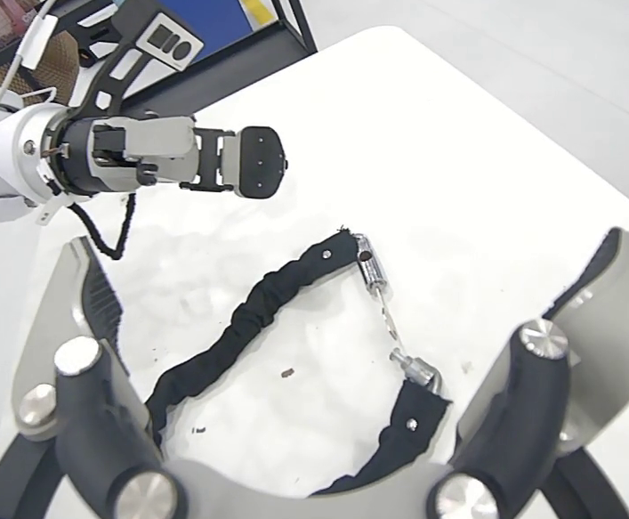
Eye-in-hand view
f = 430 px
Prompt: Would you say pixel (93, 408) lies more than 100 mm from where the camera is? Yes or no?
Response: no

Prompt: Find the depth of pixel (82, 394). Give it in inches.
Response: Roughly 3.1 in from the viewpoint.

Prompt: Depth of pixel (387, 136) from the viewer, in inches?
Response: The camera is 18.1 in from pixel (387, 136).

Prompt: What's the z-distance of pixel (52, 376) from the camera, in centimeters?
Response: The depth is 8.6 cm.

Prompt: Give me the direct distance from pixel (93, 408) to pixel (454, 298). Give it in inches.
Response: Just about 11.4 in.

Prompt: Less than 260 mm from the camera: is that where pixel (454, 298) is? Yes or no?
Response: no

